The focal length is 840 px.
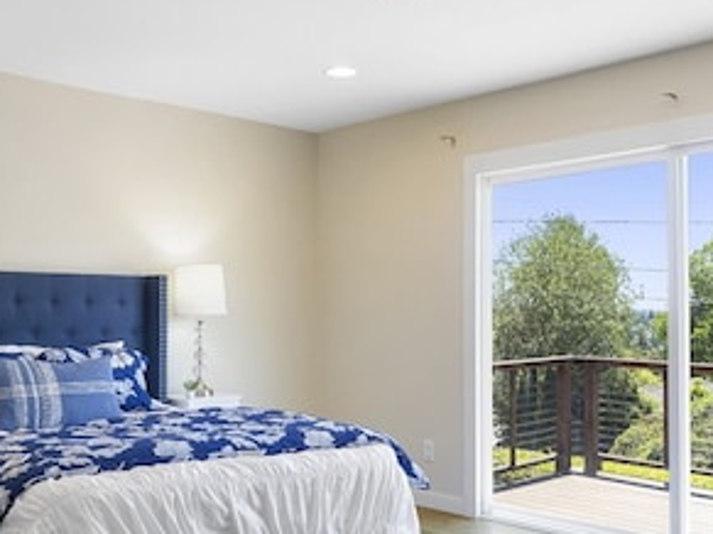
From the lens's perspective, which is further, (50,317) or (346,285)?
(346,285)

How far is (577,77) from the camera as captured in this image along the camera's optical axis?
4599mm

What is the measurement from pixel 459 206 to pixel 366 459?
2.28m

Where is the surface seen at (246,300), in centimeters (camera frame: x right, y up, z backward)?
(-73, -23, -555)

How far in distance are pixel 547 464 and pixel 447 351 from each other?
2.97ft

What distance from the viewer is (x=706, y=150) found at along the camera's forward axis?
4129 millimetres

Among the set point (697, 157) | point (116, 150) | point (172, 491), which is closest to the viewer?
point (172, 491)

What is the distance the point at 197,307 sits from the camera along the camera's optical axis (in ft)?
16.1

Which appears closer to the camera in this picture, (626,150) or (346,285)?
(626,150)

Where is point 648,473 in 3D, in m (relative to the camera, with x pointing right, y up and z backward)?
(1.55, -1.11, -4.42)

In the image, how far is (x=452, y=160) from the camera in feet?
17.0

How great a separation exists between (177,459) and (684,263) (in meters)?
2.70

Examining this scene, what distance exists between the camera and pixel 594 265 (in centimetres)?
467

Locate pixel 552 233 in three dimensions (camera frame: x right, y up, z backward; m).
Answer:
(1.12, 0.18, -4.87)

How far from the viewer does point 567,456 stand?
4929 mm

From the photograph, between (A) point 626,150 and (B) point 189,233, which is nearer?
(A) point 626,150

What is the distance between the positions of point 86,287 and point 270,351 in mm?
1435

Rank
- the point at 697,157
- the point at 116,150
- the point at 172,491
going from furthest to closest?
the point at 116,150 → the point at 697,157 → the point at 172,491

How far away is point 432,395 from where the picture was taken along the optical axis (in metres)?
5.18

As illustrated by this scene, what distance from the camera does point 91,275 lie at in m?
4.70

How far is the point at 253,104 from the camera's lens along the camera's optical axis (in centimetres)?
522

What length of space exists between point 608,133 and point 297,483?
2.57 meters

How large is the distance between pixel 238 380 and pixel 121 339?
943 millimetres
